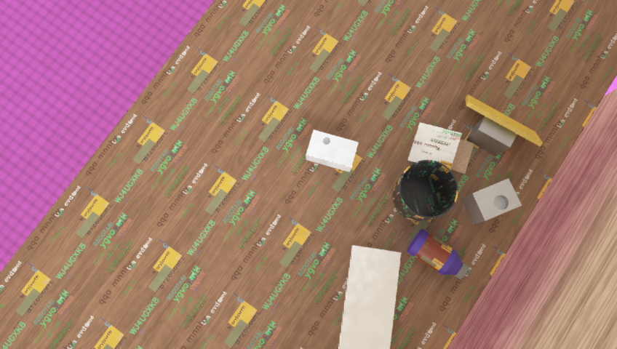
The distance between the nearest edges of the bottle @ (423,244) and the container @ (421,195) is 15 mm.
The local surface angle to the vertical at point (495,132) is 90°.
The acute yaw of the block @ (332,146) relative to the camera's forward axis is 73°.
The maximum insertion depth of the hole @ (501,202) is 15 mm.
